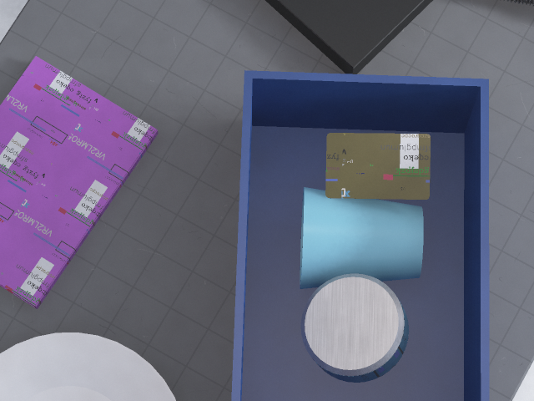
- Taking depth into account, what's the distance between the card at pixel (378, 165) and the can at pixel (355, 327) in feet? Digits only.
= 0.4
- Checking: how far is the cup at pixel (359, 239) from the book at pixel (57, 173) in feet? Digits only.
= 0.9
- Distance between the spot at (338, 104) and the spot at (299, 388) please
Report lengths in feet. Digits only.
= 0.8
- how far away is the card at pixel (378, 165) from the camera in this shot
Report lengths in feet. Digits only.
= 4.9
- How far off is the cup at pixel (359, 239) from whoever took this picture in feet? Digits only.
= 4.9
